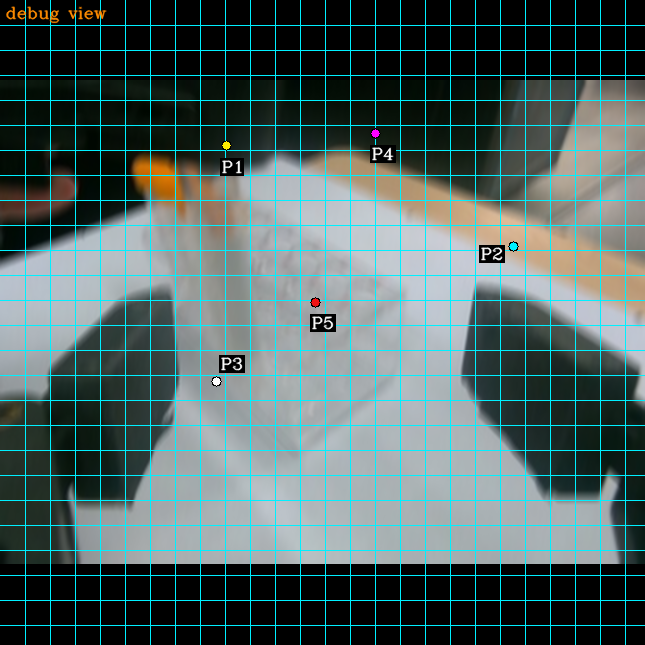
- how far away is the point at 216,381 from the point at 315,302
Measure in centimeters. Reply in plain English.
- Somewhere around 9.6 centimetres.
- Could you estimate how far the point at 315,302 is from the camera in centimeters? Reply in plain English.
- 22.9 centimetres.
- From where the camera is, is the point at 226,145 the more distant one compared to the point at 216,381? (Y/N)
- N
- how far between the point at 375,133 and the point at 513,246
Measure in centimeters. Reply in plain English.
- It comes to 111.0 centimetres.
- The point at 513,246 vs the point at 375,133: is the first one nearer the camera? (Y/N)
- Y
